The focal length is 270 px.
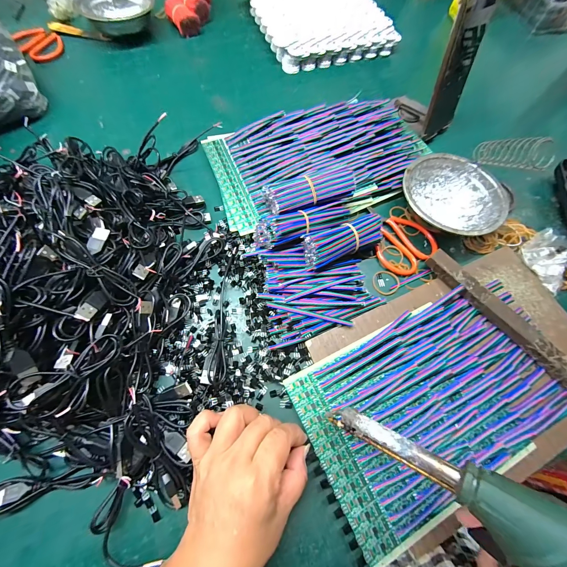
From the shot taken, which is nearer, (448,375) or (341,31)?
(448,375)

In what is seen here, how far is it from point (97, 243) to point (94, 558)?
26.3cm

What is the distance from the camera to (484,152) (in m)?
0.34

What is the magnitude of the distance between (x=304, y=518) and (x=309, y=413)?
0.276ft

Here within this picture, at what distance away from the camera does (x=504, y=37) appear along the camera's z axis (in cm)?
65.4

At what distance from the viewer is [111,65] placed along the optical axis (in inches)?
18.25

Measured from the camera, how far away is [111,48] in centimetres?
47.9

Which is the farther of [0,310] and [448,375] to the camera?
[448,375]

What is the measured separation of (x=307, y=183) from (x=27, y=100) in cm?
42.6

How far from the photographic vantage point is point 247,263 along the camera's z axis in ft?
1.06

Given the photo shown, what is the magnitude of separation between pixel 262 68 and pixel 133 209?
14.42 inches

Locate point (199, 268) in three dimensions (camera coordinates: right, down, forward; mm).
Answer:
(-101, -18, 322)

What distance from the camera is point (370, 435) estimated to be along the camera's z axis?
208 mm

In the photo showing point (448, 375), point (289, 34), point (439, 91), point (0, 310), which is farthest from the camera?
point (289, 34)

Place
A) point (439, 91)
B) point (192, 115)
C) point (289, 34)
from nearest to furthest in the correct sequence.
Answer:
1. point (439, 91)
2. point (192, 115)
3. point (289, 34)

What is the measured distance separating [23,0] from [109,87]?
32.4 cm

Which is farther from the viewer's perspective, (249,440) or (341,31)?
(341,31)

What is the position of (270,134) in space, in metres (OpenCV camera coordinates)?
(-0.019, -0.217, 0.391)

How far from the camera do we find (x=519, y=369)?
0.948ft

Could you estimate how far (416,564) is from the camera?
222mm

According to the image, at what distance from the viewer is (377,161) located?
37.4 cm

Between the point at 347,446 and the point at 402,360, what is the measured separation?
10.3cm

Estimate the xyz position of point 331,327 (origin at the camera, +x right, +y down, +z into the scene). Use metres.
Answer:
(0.053, 0.048, 0.294)
